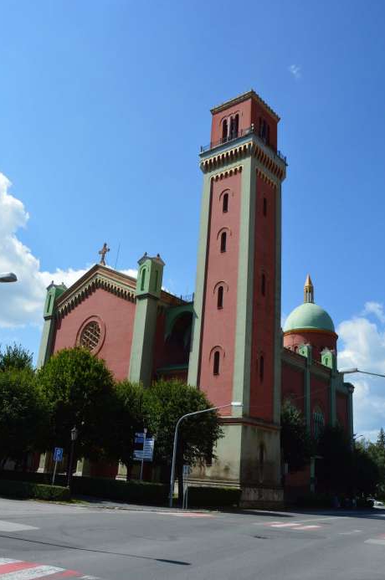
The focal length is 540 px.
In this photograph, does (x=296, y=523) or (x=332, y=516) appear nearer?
(x=296, y=523)

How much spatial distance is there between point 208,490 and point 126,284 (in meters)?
19.6

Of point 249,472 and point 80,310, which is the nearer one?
point 249,472

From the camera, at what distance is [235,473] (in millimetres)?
36409

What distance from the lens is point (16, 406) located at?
105 ft

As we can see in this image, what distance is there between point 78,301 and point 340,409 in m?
32.1

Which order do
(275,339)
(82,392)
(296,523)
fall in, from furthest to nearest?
(275,339), (82,392), (296,523)

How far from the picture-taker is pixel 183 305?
4558 cm

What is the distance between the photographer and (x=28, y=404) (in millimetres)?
32390

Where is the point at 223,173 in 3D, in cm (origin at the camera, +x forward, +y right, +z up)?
(4700, 273, 1011)

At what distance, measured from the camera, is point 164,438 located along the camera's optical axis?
111 feet

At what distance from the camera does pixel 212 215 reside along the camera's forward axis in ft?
152

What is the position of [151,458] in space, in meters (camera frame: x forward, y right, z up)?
(31.86, -2.37, -9.84)

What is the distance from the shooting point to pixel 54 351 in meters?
51.8

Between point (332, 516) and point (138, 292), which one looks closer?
point (332, 516)

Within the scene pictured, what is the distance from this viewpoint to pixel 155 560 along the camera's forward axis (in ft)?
35.0

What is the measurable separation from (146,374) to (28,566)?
1331 inches

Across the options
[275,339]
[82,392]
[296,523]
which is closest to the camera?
[296,523]

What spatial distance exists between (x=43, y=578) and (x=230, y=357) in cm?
3220

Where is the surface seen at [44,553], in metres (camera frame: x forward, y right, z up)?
(10.37, -2.81, -5.01)

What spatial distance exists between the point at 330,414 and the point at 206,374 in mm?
23932

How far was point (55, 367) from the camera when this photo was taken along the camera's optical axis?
37591mm

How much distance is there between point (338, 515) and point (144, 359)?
1816 cm
